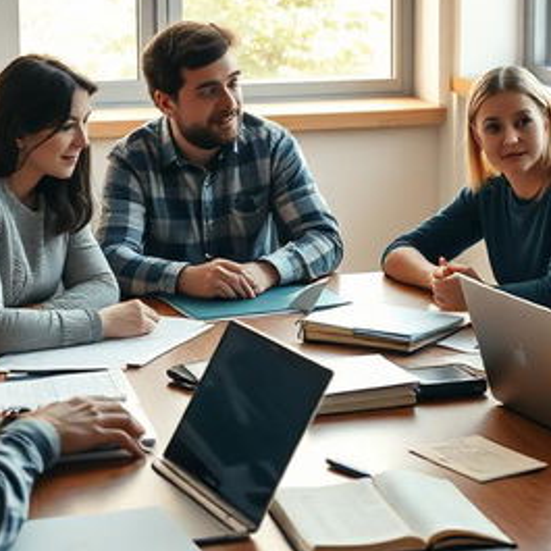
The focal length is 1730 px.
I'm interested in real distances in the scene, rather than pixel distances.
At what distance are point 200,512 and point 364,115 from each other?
12.2ft

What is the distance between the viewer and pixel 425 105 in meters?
6.03

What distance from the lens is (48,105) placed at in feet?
11.5

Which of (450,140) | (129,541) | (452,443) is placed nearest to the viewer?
(129,541)

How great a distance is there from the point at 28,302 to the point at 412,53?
2.94 metres

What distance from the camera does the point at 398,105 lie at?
19.9 ft

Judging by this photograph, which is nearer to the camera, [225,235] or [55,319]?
[55,319]

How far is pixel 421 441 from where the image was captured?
2.64 metres

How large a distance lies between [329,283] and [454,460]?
1.29 metres

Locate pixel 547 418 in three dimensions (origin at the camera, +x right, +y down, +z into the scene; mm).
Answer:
(418, 220, 2669)

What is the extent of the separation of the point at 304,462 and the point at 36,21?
3.55 metres

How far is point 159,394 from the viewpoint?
2.95 metres

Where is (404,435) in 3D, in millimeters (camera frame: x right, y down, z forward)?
(198, 245, 2677)

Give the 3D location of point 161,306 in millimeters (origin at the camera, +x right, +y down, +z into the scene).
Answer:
(-239, 64, 3672)

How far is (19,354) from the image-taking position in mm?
3291

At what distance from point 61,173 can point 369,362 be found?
89cm

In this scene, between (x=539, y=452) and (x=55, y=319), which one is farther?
(x=55, y=319)

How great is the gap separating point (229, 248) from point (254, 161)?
0.71 feet

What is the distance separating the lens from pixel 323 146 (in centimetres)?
596

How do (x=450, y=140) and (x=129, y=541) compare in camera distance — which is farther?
(x=450, y=140)

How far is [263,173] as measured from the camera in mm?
4133

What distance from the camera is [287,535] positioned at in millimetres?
2236

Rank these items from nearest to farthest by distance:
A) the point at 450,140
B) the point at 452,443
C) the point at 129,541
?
the point at 129,541 → the point at 452,443 → the point at 450,140
